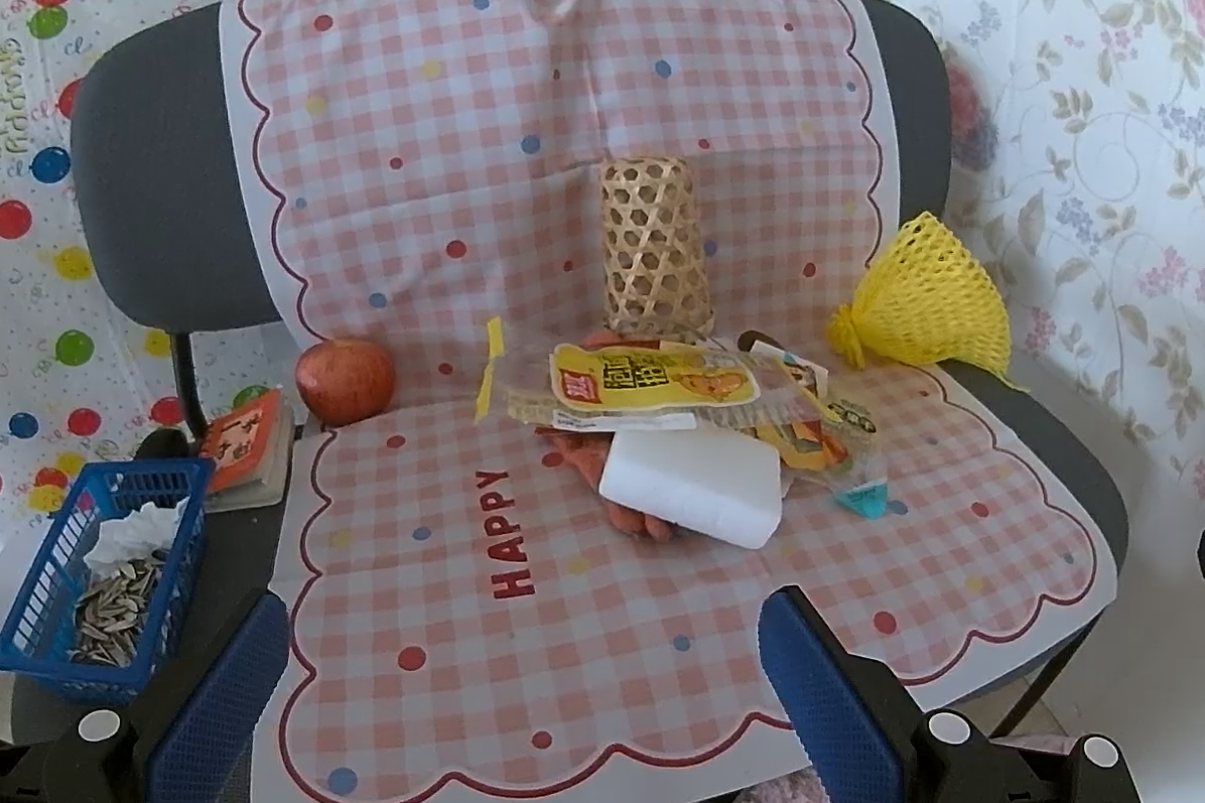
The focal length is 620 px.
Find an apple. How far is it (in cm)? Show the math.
Position in the image: (344, 379)
Endpoints: (300, 394), (392, 363)
Size in the image = √((392 − 300)² + (394 − 363)²) = 97 px
Physical size ≈ 7.8 cm
Distance from the camera = focal length × physical size / size in the image = 620 × 7.8 / 97 = 49.9 cm
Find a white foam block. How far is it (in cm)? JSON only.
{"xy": [707, 479], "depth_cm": 32.3}
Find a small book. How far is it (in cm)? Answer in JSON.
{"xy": [249, 442], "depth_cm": 43.0}
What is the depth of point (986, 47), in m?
0.497
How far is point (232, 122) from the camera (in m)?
0.397
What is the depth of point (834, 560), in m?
0.333
